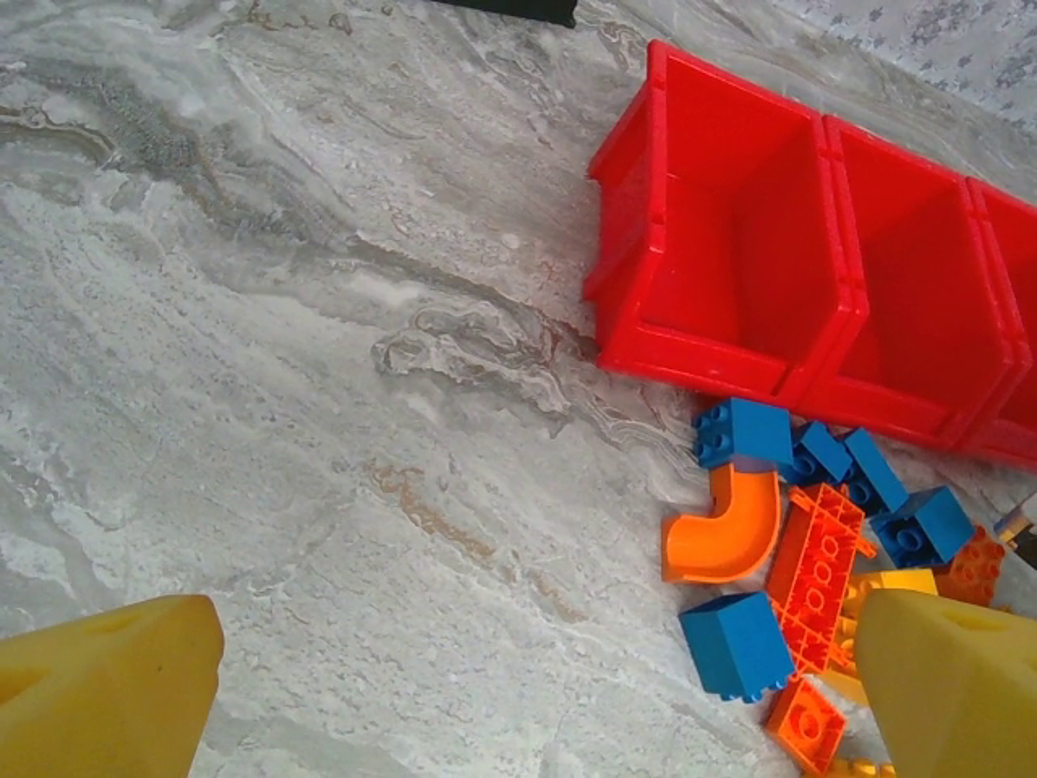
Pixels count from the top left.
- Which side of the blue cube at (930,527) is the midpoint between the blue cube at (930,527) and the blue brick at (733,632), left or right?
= left
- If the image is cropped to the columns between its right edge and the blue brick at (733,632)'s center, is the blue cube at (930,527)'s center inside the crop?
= yes
